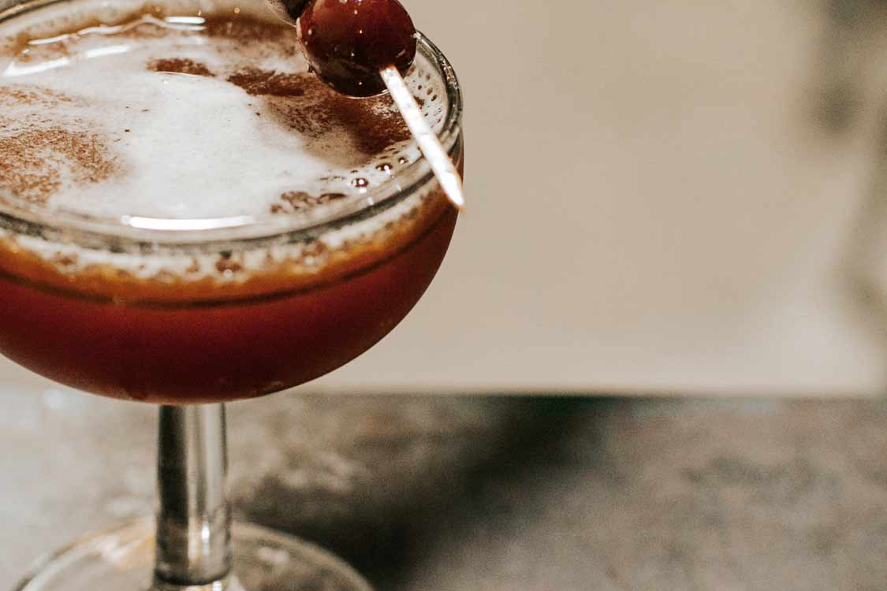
Q1. Guess how far the dark red cherry @ <356, 36> is from the lens.
[A] 810 millimeters [B] 176 millimeters [C] 378 millimeters
A1. C

Q2. Is it the spot at <327, 488> or the wooden skewer that's closer to the camera?
[A] the wooden skewer [B] the spot at <327, 488>
A2. A

Q3. Need the closer of the spot at <268, 291> and the spot at <435, 467> to the camera.
[A] the spot at <435, 467> [B] the spot at <268, 291>
A3. B

Q4. Estimate, in the real 3D scene, the distance from the dark red cherry @ <356, 36> to the wooden skewer @ <389, 72>. (in mm)
A4. 9 millimeters.

Q5. The spot at <277, 229> is less than 300 millimeters from camera, true?
[A] No [B] Yes
A5. A

